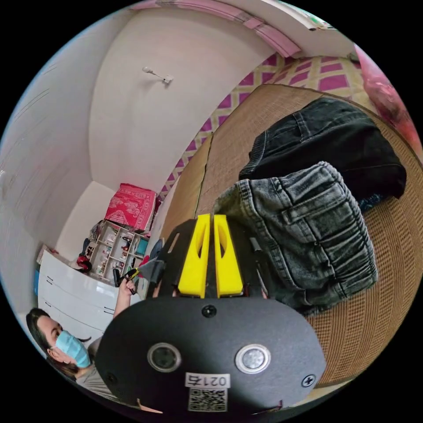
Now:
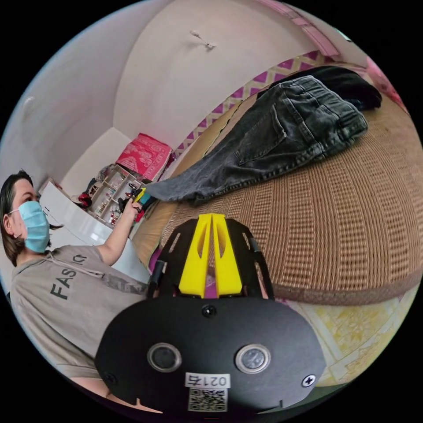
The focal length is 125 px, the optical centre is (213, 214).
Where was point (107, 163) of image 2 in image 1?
[96, 220]
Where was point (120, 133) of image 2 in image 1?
[102, 185]
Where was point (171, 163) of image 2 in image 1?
[158, 207]
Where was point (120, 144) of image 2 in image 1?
[104, 197]
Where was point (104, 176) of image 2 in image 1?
[97, 235]
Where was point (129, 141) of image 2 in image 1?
[112, 194]
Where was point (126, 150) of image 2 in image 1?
[111, 204]
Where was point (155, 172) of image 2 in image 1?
[145, 220]
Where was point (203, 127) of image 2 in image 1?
[181, 166]
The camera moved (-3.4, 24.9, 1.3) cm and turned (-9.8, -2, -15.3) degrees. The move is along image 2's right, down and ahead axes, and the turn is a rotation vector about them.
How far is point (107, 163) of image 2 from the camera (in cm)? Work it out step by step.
Same point in image 1: (96, 220)
Lens distortion: too large to triangulate
Estimated depth ≈ 221.3 cm
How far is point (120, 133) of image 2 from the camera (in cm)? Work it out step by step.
Same point in image 1: (102, 185)
Lens distortion: too large to triangulate
Estimated depth ≈ 237.6 cm
